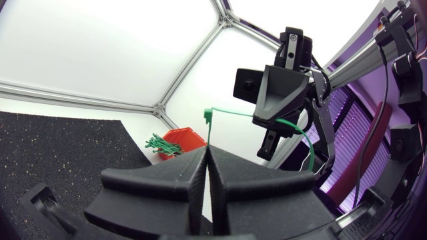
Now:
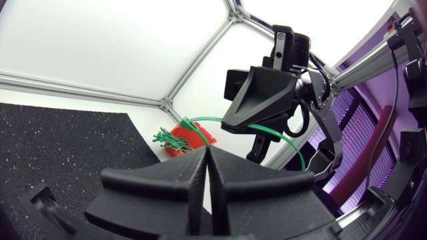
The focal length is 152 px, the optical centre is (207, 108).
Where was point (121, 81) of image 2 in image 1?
[114, 89]
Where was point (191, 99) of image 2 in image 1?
[184, 104]
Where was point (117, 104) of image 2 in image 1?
[111, 111]
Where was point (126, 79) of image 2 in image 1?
[118, 86]
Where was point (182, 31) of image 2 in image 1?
[172, 37]
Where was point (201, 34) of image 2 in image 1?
[191, 39]
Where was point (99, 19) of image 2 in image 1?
[91, 28]
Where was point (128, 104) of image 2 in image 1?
[121, 111]
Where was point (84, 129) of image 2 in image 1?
[78, 136]
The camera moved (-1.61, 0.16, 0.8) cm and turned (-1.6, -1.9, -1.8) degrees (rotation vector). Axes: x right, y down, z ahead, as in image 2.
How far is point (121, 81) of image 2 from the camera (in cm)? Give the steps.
Same point in image 1: (114, 89)
Lens distortion: too large to triangulate
Depth ≈ 61.1 cm
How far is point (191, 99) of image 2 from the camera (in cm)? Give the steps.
Same point in image 1: (184, 104)
Lens distortion: small
Without the rotation = (184, 104) rotated by (1.6, 1.9, 1.8) degrees = (189, 99)
Disparity in x = 189 - 191 = -2 px, too small to triangulate
Depth ≈ 91.1 cm
